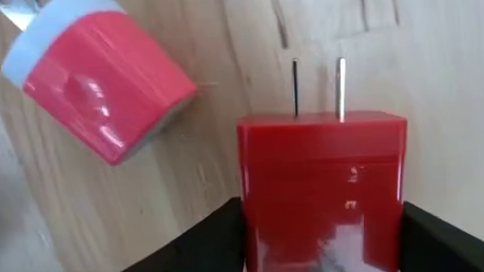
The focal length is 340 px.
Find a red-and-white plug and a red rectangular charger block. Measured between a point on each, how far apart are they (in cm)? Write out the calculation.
Red-and-white plug: at (93, 74), depth ~ 8.1 cm
Red rectangular charger block: at (322, 201), depth ~ 9.0 cm
Gap across the image ~ 6.3 cm
Depth gap = 9.0 - 8.1 = 0.9 cm
Straight-line distance = sqrt(gap across the image**2 + depth gap**2) = sqrt(6.3**2 + 0.9**2) = 6.4 cm
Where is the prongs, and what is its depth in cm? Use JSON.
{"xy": [341, 91], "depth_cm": 11.4}
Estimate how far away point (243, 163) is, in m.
0.09
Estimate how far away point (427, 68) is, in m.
0.12
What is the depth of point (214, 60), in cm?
11.1
